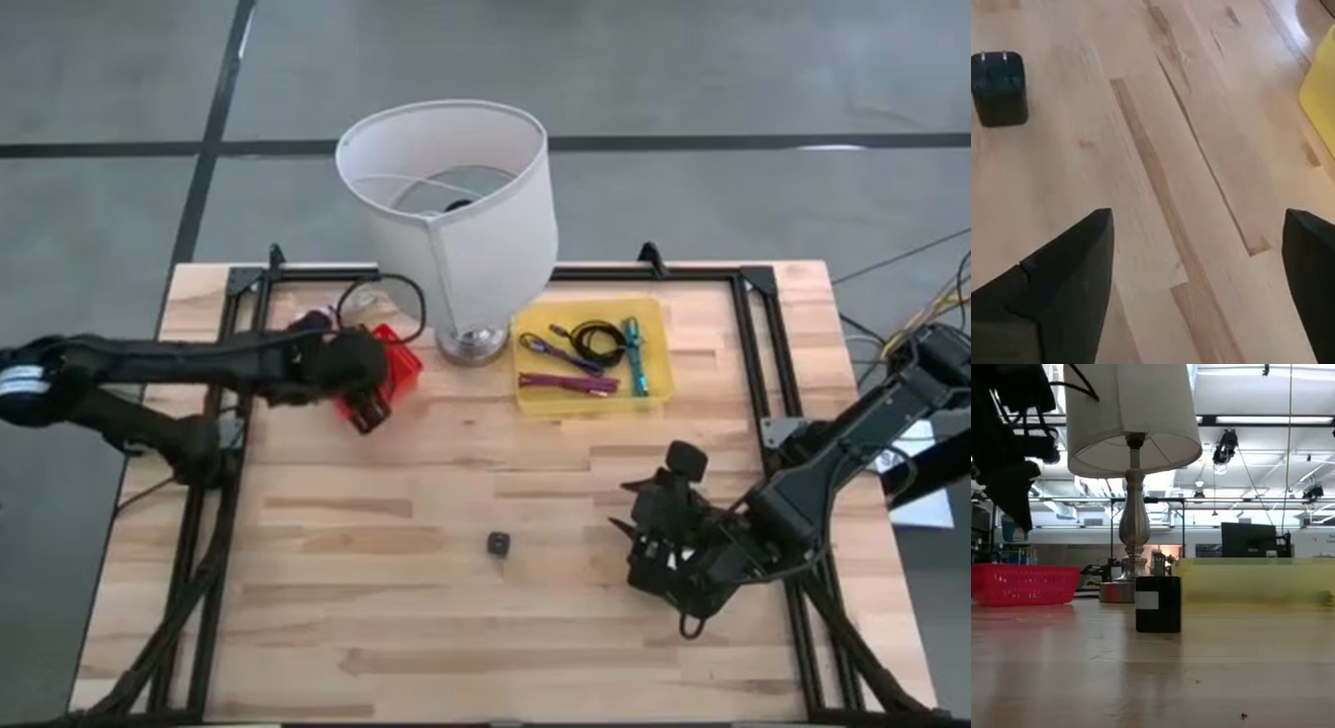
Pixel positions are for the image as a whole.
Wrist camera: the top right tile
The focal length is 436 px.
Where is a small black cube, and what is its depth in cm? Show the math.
Position in the image: (998, 88)
Endpoints: (994, 52), (1001, 125)
Apparent size = sqrt((1001 - 994)^2 + (125 - 52)^2) = 73 px
Actual size ≈ 4.6 cm
Distance from the camera = focal length * actual size / apparent size = 436 * 4.6 / 73 = 27.5 cm
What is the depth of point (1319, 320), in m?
0.09
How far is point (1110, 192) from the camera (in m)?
0.28
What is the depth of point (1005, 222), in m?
0.26
